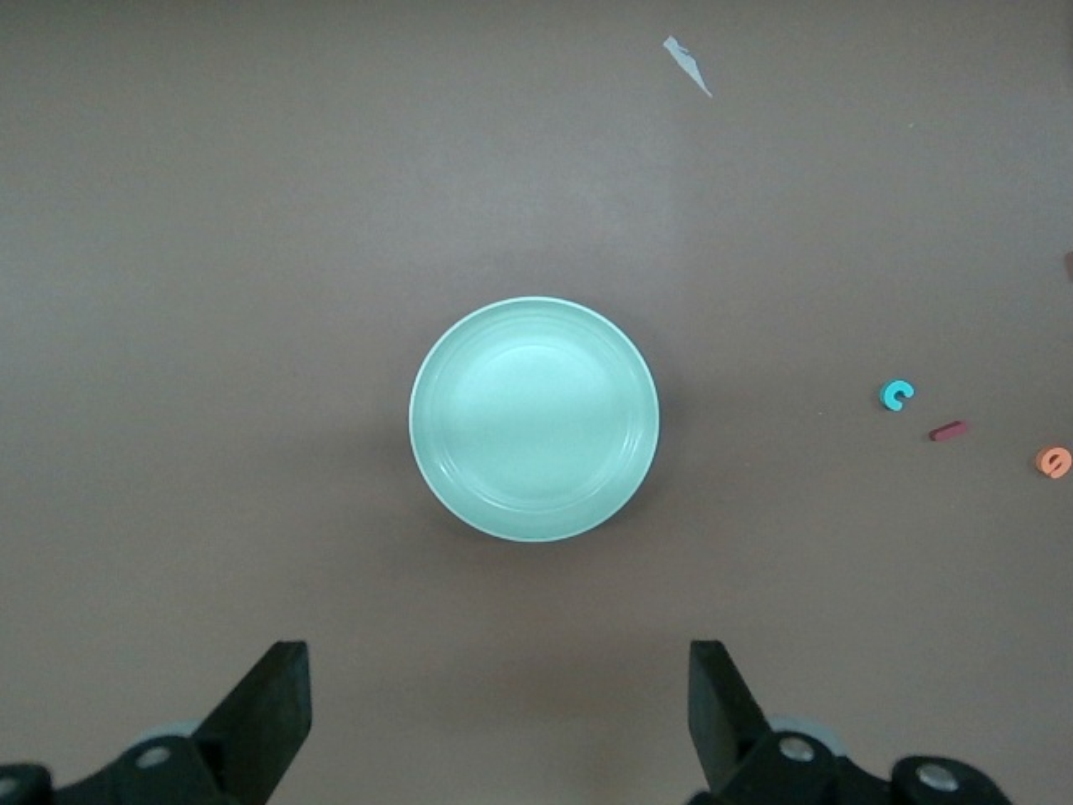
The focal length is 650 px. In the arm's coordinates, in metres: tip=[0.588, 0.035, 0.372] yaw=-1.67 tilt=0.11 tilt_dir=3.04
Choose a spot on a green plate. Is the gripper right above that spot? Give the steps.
Green plate: pixel (533, 406)
Going straight down, the gripper lands at: (529, 395)
Offset right in the picture ≈ 0.004 m
Offset up in the picture ≈ -0.009 m
Picture right, in the arm's axes = (cos(yaw), sin(yaw)) = (cos(-1.67), sin(-1.67)) = (-0.099, -0.995)
Picture up, in the arm's axes = (-sin(yaw), cos(yaw)) = (0.995, -0.099)
Move = offset right * picture right + offset up * picture up = 0.004 * (-0.099, -0.995) + (-0.009) * (0.995, -0.099) = (-0.009, -0.003) m
New position = tip + move = (0.588, 0.035) + (-0.009, -0.003) = (0.579, 0.032) m
Distance to move = sqrt((-0.009)^2 + (-0.003)^2) = 0.009 m
Lined up (within 0.02 m)? 0.009 < 0.02, so yes
